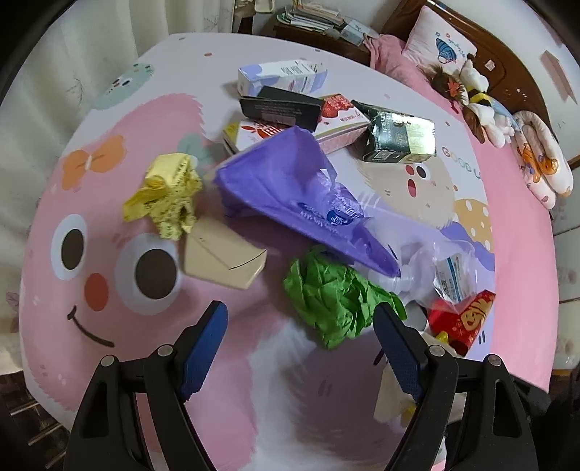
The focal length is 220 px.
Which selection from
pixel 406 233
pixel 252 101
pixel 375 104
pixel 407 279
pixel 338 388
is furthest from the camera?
pixel 375 104

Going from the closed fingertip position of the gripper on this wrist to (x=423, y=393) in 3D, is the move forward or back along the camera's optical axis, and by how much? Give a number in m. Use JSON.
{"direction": "back", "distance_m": 0.075}

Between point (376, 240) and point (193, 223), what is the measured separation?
0.425 ft

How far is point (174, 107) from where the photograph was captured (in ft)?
0.636

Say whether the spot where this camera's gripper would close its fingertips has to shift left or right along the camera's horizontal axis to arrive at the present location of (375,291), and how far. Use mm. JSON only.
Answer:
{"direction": "right", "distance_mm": 60}

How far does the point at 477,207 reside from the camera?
10.74 inches

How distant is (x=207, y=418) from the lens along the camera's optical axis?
0.135m

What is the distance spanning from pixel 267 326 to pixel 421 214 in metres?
0.207

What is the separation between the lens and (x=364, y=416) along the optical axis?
0.535 ft

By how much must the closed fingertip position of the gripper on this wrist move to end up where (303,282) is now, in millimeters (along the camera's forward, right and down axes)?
(30, 4, -9)

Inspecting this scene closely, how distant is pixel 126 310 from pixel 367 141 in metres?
0.281

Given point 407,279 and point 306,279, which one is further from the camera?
point 407,279

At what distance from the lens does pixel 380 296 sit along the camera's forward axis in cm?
16.2

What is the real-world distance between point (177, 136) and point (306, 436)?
0.318 meters

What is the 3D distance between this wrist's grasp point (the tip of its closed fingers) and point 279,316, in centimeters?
4.7

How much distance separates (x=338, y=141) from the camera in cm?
19.7

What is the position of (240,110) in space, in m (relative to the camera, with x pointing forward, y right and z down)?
(0.210, -0.064, -0.153)

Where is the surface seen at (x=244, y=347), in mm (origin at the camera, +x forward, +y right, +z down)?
(159, -42, 79)

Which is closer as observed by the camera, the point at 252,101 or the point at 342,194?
the point at 252,101

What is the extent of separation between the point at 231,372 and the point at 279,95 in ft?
0.781

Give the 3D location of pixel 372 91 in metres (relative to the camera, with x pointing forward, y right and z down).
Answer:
(0.275, 0.117, -0.245)

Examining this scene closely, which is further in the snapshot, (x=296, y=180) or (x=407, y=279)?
(x=407, y=279)

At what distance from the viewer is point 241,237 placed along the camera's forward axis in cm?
15.5

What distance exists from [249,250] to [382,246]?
9.3cm

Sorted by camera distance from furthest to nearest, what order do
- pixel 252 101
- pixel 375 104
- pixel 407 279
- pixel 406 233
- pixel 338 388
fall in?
pixel 375 104 → pixel 406 233 → pixel 407 279 → pixel 338 388 → pixel 252 101

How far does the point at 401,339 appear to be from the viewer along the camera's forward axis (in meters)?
0.079

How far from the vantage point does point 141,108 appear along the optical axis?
0.604 feet
